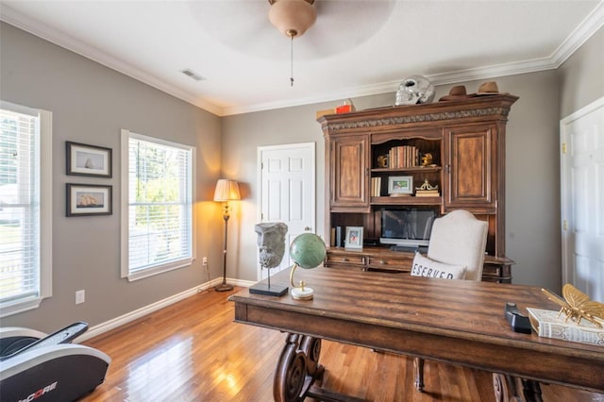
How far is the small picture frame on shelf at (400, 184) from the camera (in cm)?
309.4
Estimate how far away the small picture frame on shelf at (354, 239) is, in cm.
317.2
